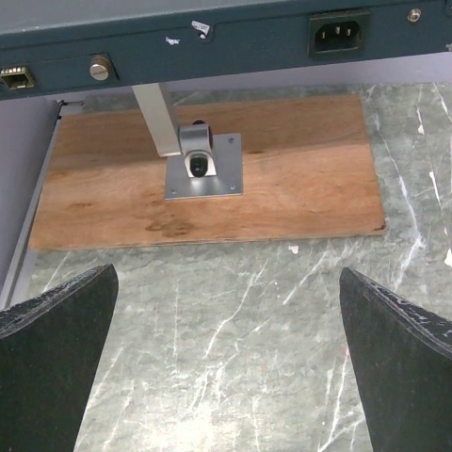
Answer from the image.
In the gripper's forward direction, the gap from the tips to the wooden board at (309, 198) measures 26.8cm.
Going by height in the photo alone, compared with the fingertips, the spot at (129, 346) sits lower.
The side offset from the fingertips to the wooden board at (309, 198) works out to 8.6cm to the right.
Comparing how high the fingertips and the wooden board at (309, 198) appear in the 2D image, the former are lower.
